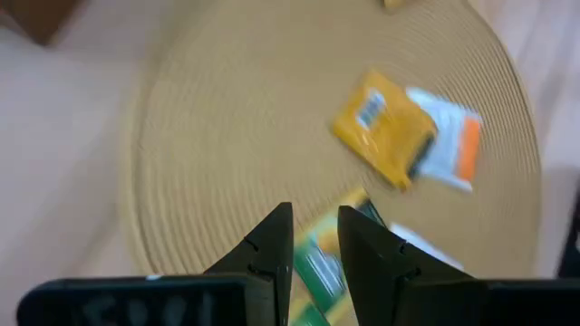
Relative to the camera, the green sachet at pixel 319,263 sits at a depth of 8 inches.
